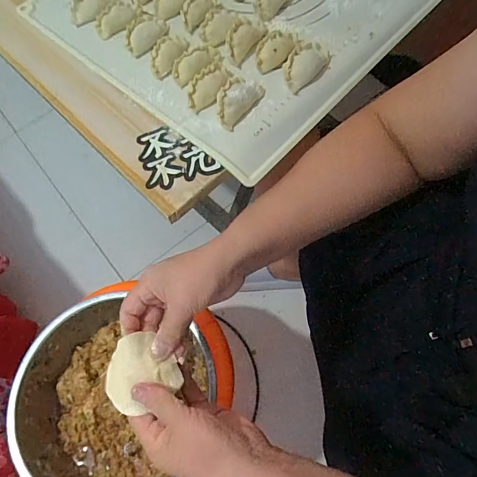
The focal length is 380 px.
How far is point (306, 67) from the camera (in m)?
0.380
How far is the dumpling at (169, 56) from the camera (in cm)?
41.1
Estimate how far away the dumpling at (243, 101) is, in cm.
37.6
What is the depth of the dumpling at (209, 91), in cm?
38.9
